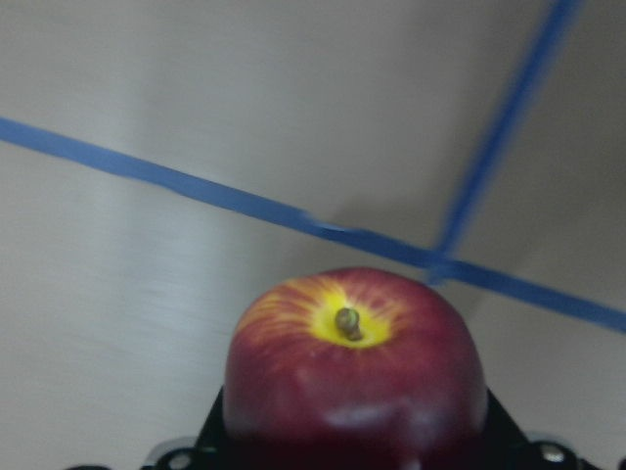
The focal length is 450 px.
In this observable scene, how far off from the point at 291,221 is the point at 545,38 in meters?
0.121

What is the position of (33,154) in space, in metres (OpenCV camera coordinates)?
(-0.113, -0.033, 0.181)

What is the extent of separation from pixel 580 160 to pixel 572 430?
5.20 inches

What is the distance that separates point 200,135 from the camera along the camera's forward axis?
0.181m

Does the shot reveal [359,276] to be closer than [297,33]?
Yes

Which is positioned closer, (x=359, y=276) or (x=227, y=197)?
(x=359, y=276)

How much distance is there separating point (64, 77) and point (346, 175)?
0.116 m

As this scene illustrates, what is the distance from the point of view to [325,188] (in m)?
0.187

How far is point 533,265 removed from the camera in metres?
0.198

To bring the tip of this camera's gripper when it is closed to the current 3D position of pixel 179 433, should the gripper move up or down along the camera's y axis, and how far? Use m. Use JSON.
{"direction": "down", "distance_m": 0.036}

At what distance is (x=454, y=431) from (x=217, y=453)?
59 mm

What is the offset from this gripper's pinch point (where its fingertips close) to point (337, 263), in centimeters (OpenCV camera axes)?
(-0.3, -4.6, 3.5)

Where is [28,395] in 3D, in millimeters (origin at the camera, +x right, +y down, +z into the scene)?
(-133, 73, 209)

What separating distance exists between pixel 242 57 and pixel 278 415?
0.131 m

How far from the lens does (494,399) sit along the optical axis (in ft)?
0.449

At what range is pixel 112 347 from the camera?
0.204 metres

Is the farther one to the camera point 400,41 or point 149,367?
point 149,367

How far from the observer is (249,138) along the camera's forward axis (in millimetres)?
182

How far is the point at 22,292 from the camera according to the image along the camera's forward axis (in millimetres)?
197

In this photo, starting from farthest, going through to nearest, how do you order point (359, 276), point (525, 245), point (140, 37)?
point (525, 245) → point (140, 37) → point (359, 276)

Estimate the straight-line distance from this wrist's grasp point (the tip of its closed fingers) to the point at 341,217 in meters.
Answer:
0.072

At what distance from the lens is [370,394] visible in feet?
0.334

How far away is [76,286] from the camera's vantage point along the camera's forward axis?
197mm

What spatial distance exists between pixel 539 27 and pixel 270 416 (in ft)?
0.551

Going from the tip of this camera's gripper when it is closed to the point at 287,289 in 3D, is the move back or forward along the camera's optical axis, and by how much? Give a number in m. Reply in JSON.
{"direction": "back", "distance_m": 0.031}

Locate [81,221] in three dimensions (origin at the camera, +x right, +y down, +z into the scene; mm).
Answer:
(-98, -6, 189)

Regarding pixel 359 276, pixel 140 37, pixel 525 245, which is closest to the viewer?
pixel 359 276
